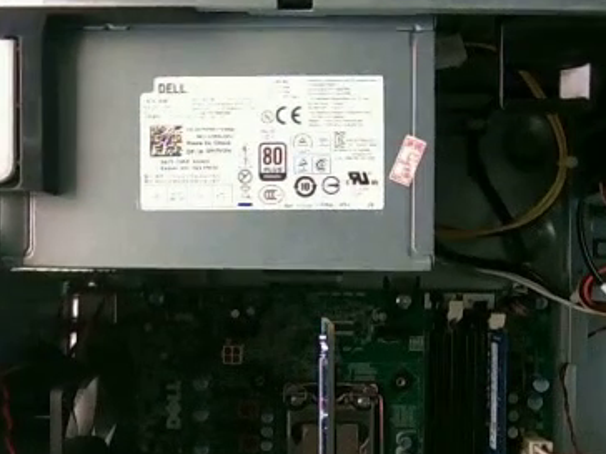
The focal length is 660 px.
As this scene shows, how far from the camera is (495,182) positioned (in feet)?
1.201

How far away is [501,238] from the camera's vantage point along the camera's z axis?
1.188 feet

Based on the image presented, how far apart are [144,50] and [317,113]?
0.059 metres

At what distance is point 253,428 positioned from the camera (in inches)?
13.49

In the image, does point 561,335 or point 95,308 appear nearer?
point 95,308

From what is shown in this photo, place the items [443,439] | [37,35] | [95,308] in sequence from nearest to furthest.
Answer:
[37,35] → [95,308] → [443,439]

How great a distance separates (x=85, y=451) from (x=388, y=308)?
0.174m

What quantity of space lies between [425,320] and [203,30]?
19.9cm

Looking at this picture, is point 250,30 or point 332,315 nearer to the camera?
point 250,30

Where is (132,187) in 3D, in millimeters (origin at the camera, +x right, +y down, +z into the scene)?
(-54, -12, 211)

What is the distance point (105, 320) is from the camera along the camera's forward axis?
1.044 feet

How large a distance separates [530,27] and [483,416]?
0.660 feet

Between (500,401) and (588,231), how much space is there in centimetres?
10.8

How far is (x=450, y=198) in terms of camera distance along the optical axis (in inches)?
14.37

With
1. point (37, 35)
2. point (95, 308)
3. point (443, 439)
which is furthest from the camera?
point (443, 439)

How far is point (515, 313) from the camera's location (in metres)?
0.348

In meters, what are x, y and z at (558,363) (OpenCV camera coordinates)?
(0.140, 0.075, 0.359)

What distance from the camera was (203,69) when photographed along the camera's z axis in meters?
0.215

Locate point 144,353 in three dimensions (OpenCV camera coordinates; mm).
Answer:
(-85, 68, 346)

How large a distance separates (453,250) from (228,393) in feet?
0.467

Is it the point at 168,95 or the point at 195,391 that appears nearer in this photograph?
the point at 168,95

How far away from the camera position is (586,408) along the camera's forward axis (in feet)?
1.184

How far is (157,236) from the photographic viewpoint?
0.211 meters
